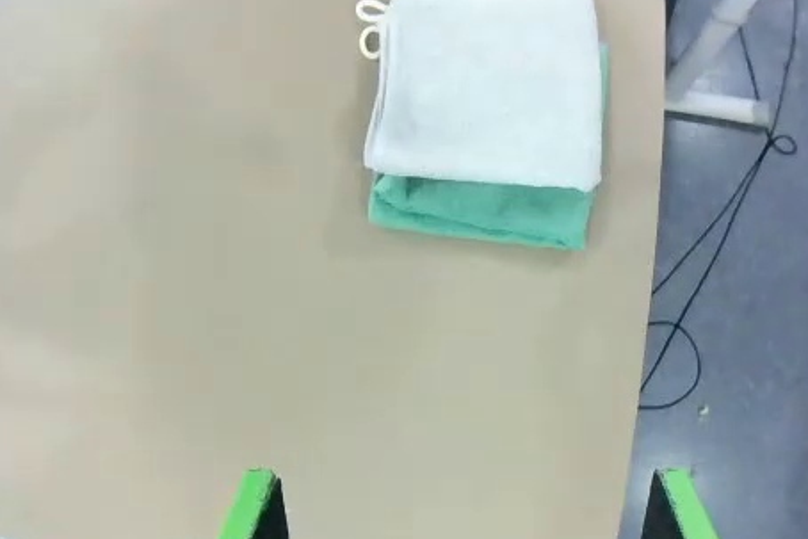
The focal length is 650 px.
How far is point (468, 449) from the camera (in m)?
0.509
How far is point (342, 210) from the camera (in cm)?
52.1
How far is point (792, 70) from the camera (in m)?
1.365
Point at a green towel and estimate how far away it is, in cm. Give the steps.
Location: (545, 217)
Edges: (369, 203), (587, 220)
Apparent size = √((587 − 369)² + (220 − 203)²) = 219 px
Physical size ≈ 17.0 cm
Depth = focal length × physical size / apparent size = 650 × 17.0 / 219 = 50.5 cm
